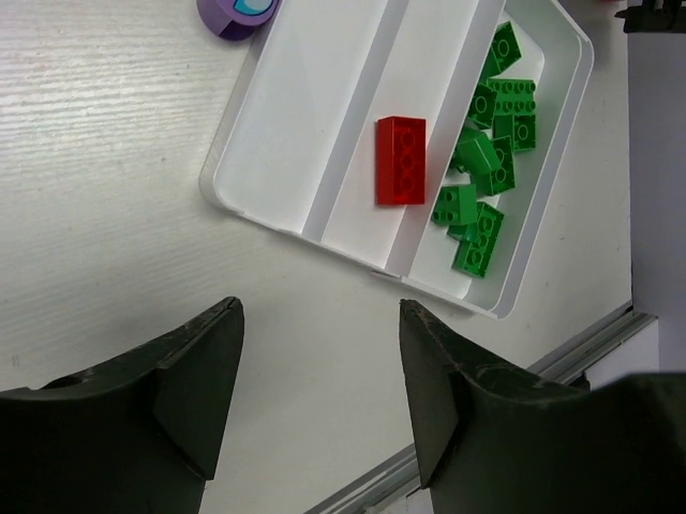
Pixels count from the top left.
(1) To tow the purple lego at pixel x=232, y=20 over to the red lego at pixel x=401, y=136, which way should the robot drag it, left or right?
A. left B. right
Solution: B
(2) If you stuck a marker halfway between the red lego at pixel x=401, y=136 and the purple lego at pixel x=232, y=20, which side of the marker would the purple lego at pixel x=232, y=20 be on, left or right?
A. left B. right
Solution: A
